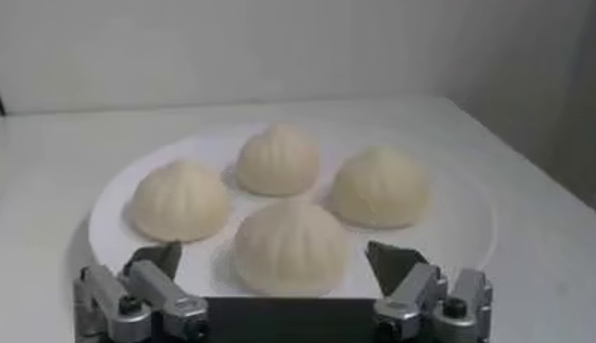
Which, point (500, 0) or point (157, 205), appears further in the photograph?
point (500, 0)

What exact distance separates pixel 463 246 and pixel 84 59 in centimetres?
52.6

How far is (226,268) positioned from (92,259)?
0.108 m

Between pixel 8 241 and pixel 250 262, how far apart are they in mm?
219

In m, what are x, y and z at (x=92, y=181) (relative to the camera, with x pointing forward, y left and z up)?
(0.479, 0.208, -0.011)

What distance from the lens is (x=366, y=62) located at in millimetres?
664

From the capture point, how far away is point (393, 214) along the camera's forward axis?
0.382 m

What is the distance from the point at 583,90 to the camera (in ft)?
2.325

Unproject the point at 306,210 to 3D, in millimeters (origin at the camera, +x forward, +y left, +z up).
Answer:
(322, -4, -25)

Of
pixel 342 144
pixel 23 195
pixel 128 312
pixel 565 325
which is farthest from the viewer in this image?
pixel 342 144

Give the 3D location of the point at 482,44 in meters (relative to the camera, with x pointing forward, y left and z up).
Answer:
(0.666, -0.244, 0.170)

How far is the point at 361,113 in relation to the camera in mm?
640

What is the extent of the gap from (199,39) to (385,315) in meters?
0.549

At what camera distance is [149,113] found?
2.141 feet

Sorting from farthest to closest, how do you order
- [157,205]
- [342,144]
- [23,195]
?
[342,144] > [23,195] > [157,205]

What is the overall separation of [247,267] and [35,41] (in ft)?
1.619

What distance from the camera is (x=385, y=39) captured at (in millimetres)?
651

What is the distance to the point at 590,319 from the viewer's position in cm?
32.3

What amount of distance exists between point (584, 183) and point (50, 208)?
0.741 meters

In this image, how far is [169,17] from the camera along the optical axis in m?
0.614

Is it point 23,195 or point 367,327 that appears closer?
point 367,327

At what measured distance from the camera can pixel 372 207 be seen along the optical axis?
384mm

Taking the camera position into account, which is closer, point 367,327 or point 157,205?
point 367,327
